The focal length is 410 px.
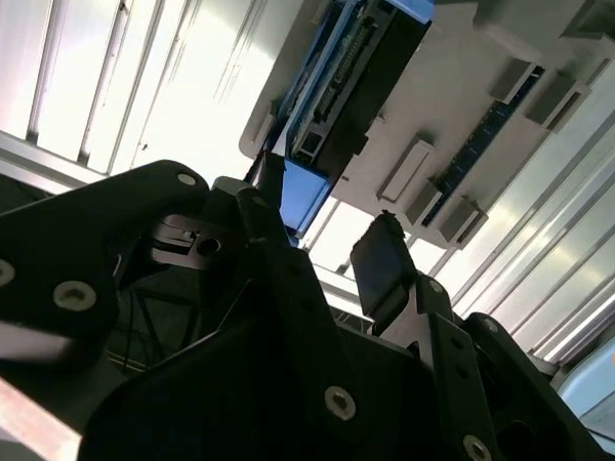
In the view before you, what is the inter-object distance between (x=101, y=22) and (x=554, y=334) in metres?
0.498

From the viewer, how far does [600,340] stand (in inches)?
16.71

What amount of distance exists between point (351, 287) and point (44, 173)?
282mm

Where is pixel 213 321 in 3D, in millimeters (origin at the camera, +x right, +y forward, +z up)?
(-23, 98, -22)

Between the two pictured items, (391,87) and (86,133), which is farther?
(86,133)

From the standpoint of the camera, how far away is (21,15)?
267 millimetres

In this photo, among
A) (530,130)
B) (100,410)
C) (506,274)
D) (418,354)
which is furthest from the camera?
(506,274)

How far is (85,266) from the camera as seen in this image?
6.7 cm

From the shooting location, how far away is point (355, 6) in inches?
6.54

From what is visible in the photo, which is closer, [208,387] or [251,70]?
[208,387]

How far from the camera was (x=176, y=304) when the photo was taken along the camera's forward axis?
1354 millimetres

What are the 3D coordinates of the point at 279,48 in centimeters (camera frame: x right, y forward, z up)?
(-2.0, 28.6, 12.9)

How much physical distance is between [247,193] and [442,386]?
70 millimetres

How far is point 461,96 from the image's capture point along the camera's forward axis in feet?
0.980

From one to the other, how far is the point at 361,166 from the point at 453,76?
0.091m

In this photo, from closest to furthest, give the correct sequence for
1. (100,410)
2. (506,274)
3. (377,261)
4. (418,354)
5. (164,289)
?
(100,410)
(418,354)
(377,261)
(506,274)
(164,289)

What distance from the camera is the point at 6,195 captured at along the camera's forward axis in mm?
1188

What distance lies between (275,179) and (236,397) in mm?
80

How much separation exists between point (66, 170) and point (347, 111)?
268 millimetres

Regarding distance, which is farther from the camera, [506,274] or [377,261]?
[506,274]

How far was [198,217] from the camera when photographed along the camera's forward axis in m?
0.101

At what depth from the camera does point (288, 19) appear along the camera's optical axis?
277 millimetres

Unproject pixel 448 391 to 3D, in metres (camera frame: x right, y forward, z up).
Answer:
(0.026, 0.077, -0.030)
